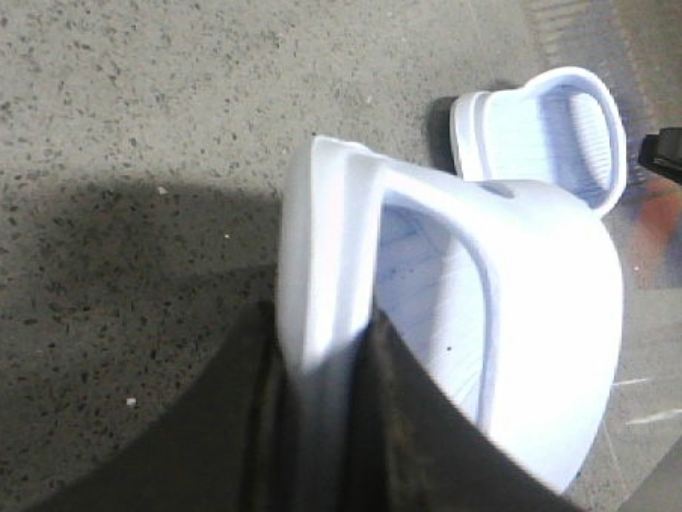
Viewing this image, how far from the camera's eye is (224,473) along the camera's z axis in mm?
72

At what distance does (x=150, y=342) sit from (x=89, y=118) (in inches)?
2.85

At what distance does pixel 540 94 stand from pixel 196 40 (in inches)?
10.63

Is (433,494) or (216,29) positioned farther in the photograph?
(216,29)

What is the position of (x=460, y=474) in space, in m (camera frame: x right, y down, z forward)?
(0.012, 0.022, 0.076)

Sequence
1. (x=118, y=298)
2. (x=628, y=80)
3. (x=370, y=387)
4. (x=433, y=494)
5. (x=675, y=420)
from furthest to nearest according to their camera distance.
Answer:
1. (x=628, y=80)
2. (x=675, y=420)
3. (x=118, y=298)
4. (x=370, y=387)
5. (x=433, y=494)

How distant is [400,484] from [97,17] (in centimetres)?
21.4

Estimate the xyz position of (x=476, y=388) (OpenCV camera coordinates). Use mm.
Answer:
(31, 30, 176)

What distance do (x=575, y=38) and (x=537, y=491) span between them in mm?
642

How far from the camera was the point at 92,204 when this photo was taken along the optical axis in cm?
22.2

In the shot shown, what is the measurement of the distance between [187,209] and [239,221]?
0.91 inches

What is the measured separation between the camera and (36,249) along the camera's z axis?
0.672ft

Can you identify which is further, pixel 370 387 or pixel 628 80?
pixel 628 80

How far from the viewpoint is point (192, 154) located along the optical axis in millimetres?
259

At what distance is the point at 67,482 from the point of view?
0.642 ft

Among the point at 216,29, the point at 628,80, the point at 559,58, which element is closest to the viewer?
the point at 216,29

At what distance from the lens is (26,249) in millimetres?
202

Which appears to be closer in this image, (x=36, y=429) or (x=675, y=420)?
(x=36, y=429)

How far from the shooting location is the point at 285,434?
110 mm

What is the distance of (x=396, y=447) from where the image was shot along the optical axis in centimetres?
8.2

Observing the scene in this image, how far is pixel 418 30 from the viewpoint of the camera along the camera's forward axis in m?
0.420

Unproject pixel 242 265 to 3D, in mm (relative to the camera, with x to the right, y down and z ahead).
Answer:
(-35, 3, 264)

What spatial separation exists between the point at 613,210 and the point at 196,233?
42.9cm
